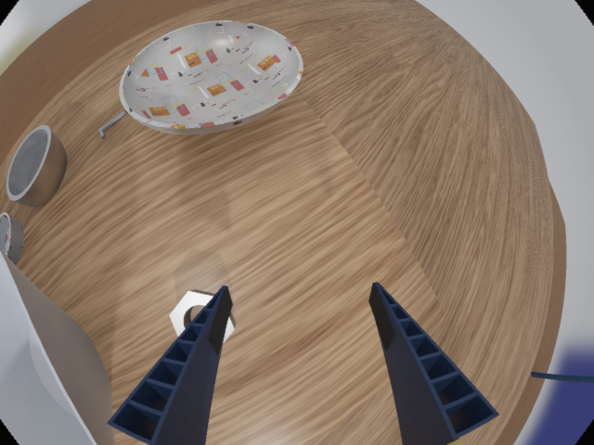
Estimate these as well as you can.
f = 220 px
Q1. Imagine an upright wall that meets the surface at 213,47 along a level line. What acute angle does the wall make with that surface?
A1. roughly 55 deg

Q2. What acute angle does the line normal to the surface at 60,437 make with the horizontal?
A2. roughly 30 deg

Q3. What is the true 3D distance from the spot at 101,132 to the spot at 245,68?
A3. roughly 16.6 cm

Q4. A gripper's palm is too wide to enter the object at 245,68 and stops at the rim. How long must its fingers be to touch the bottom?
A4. roughly 3.8 cm

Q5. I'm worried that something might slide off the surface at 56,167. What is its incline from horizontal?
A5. roughly 82 deg

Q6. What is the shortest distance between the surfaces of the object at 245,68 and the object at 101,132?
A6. roughly 3.1 cm

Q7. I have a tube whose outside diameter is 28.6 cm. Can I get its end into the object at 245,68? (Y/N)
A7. N

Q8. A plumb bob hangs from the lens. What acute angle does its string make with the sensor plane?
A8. roughly 71 deg

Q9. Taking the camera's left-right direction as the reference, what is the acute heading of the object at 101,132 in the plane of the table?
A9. roughly 43 deg

